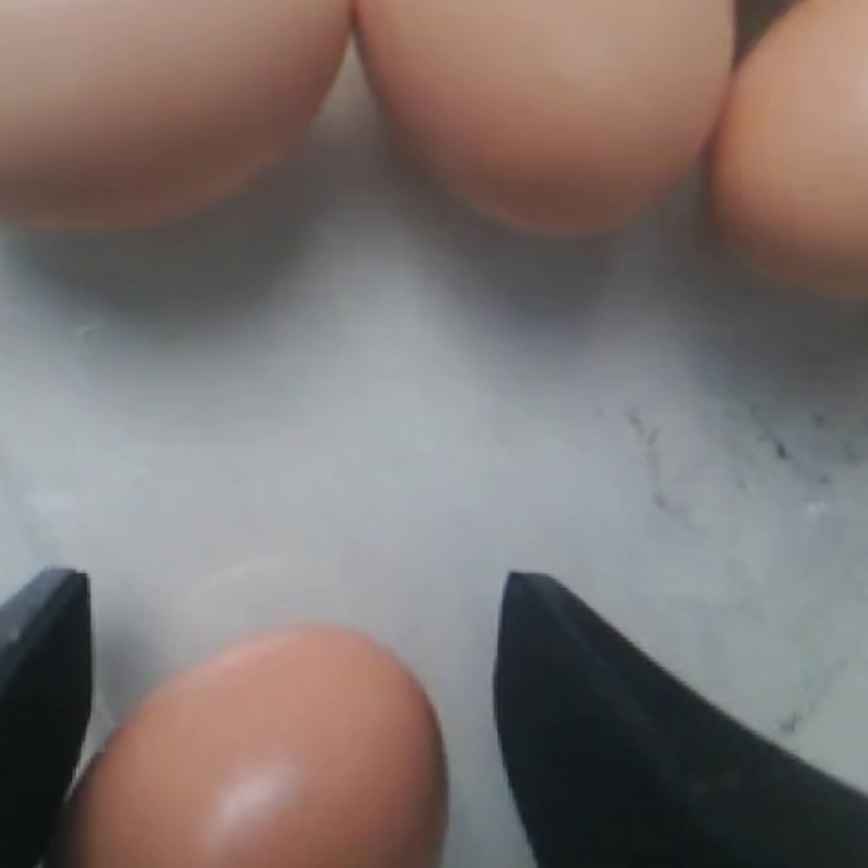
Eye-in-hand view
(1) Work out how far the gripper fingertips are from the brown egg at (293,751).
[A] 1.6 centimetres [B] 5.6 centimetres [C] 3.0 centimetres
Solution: C
